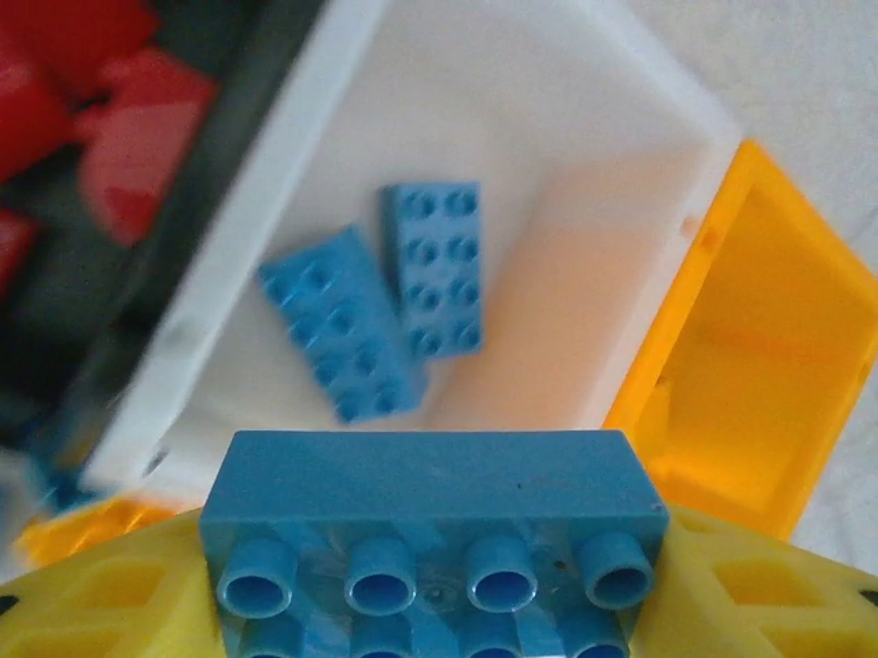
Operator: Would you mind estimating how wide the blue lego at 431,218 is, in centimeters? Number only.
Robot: 3.2
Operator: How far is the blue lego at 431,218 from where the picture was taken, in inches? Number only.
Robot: 7.3
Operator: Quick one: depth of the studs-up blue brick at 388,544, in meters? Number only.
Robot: 0.068
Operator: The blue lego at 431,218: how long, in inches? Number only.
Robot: 2.4
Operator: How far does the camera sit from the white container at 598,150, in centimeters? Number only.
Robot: 19.7
